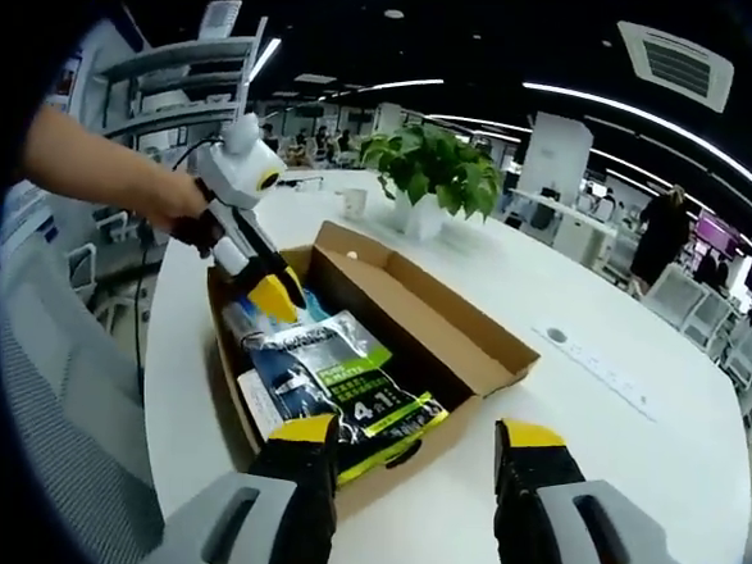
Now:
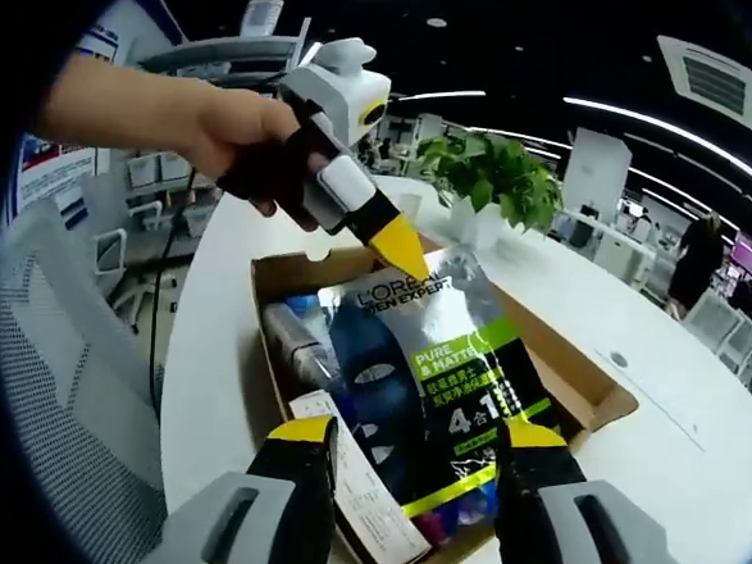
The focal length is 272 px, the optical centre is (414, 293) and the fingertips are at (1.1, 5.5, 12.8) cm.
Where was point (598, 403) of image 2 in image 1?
[516, 371]
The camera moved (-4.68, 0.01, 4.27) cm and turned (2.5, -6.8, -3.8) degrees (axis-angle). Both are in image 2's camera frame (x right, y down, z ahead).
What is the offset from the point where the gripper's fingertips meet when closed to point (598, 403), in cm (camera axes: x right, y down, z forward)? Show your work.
Match in image 1: (516, 371)
Lens distortion: too large to triangulate
Estimated depth: about 23.8 cm
Right of the camera: about 21.0 cm
Down from the camera: about 12.5 cm
Offset = (right, down, depth) - fingertips = (21.0, 12.5, 23.8) - (1.1, 5.5, 12.8) = (19.9, 7.0, 11.0) cm
Would closing now pinch that exact spot? no
